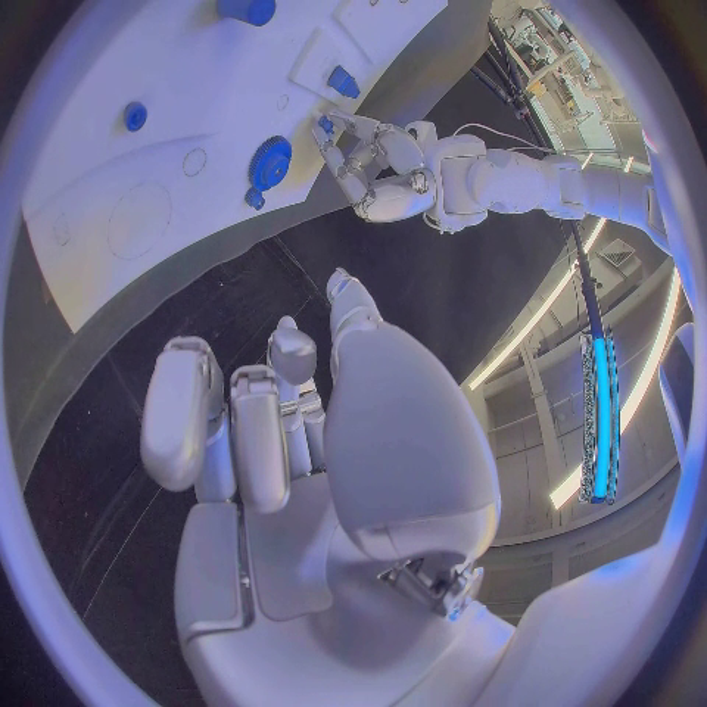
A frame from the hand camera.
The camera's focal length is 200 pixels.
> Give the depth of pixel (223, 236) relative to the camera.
Approx. 22.9 cm
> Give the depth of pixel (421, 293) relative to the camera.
Approx. 90.5 cm
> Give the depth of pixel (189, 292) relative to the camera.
Approx. 60.2 cm
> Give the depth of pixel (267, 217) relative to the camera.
Approx. 29.5 cm
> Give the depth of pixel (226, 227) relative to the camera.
Approx. 22.0 cm
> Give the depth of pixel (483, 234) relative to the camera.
Approx. 70.9 cm
